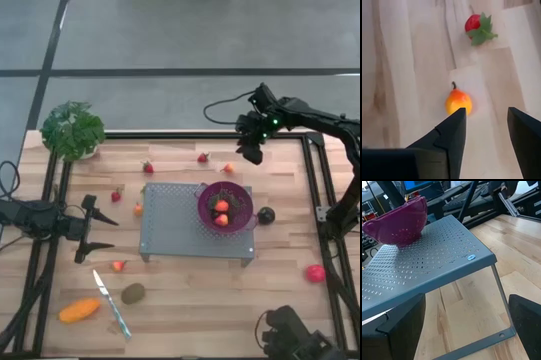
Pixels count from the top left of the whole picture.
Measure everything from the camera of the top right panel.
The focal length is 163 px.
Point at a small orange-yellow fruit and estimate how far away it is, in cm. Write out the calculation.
Location: (458, 101)
Endpoints: (447, 98), (471, 98)
Span in pixels = 471 − 447 = 24 px
True span ≈ 2.7 cm
Distance from the camera = focal length × true span ÷ span in pixels = 163 × 2.7 ÷ 24 = 18.3 cm
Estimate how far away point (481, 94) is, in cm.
20.4
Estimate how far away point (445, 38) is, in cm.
22.3
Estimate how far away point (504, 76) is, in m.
0.205
